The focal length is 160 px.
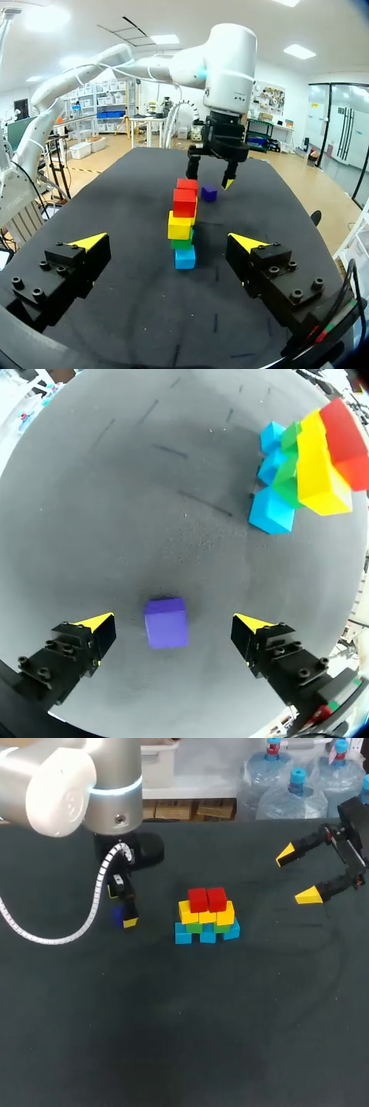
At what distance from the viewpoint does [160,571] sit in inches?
5.28

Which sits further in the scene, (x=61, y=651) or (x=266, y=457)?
(x=266, y=457)

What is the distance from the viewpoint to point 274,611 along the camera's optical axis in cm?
14.9

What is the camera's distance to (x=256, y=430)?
138 mm

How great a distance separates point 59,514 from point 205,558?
0.481 ft

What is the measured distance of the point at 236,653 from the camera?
14.7cm

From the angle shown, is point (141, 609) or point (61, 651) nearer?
point (61, 651)

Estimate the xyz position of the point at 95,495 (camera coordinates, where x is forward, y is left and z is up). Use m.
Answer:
(0.124, 0.080, 0.054)

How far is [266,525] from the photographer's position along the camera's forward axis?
0.126 meters

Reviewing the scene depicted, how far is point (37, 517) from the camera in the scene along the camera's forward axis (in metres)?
0.116

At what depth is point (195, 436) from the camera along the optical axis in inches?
5.18

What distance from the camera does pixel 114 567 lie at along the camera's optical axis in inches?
5.10

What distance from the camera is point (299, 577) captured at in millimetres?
151

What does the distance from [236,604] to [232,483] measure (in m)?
0.113

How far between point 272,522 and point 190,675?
0.571 ft

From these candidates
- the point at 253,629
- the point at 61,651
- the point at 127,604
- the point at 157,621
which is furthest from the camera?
the point at 127,604

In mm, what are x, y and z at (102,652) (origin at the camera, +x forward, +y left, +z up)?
(74, 48, -59)

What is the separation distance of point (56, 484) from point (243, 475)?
0.625 ft

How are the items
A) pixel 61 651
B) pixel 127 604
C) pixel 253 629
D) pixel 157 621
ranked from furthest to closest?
pixel 127 604, pixel 157 621, pixel 253 629, pixel 61 651

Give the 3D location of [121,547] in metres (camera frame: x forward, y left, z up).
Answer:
(0.129, 0.053, 0.006)

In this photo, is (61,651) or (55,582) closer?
(61,651)

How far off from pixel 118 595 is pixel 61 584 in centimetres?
6.4
